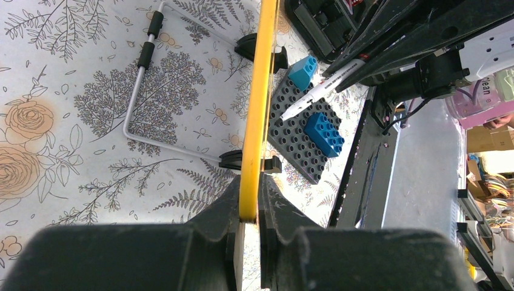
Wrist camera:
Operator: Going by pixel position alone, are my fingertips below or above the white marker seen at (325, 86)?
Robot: Below
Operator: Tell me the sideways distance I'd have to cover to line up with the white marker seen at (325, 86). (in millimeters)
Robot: Right 53 mm
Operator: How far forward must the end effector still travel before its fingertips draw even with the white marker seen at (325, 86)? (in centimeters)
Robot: ~8.1 cm
